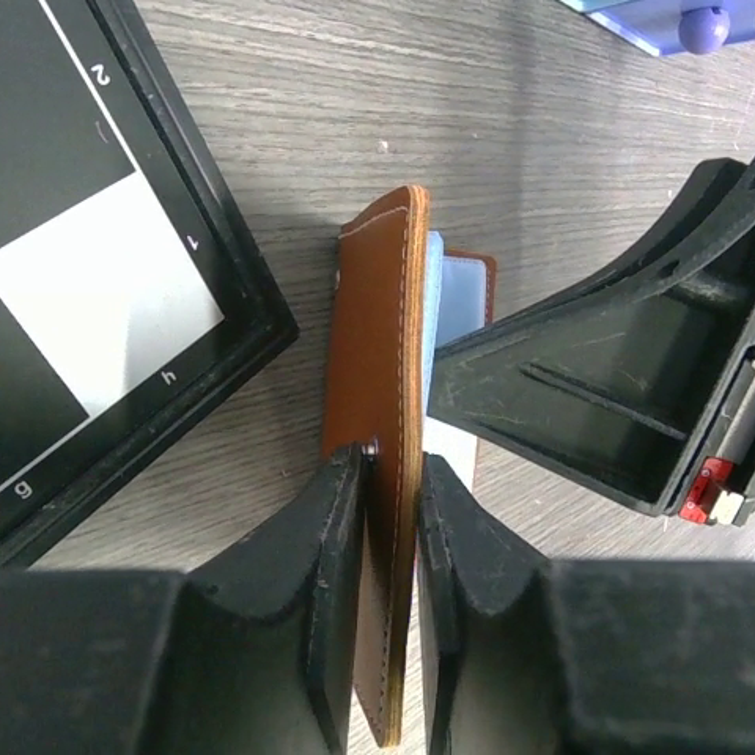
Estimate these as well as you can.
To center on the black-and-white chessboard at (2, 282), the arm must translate left.
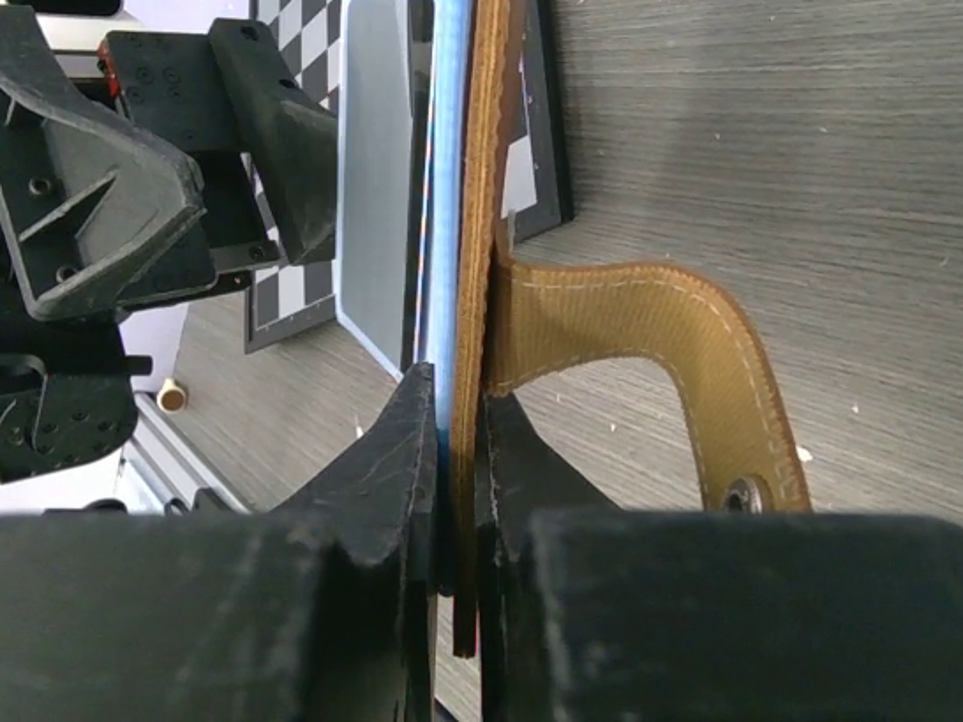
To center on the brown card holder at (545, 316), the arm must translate right.
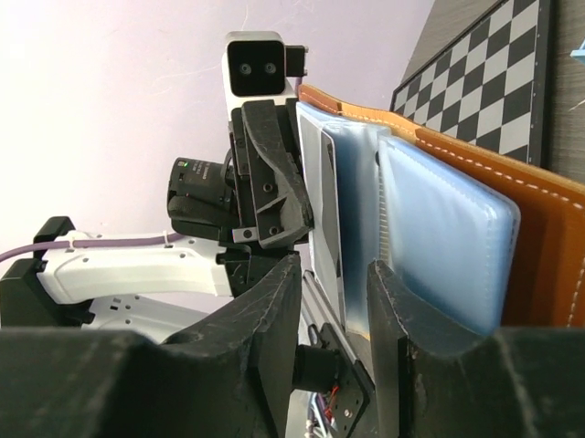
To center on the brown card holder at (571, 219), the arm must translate right.
